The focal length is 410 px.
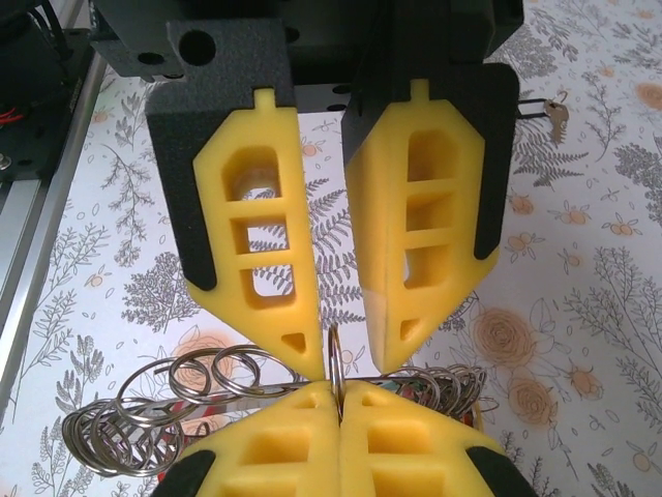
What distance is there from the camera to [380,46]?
0.080 meters

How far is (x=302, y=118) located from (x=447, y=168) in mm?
306

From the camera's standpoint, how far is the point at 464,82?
77mm

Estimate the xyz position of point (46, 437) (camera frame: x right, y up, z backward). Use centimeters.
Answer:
(-16.4, -10.8, -22.8)

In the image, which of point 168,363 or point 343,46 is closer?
point 343,46

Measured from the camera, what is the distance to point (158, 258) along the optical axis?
0.952ft

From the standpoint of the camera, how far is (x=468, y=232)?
0.286 feet

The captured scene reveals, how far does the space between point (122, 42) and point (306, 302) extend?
0.227 ft

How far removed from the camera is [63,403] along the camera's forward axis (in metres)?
0.238

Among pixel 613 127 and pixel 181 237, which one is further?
pixel 613 127

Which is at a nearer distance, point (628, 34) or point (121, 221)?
point (121, 221)

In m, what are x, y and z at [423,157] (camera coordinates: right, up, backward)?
(0.020, 0.020, -0.090)

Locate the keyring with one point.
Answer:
(334, 357)

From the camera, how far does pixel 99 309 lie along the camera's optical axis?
269mm

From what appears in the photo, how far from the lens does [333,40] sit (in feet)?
0.286

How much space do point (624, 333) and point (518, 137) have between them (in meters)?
0.187

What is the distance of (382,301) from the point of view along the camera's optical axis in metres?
0.093

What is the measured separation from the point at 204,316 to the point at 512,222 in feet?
0.788
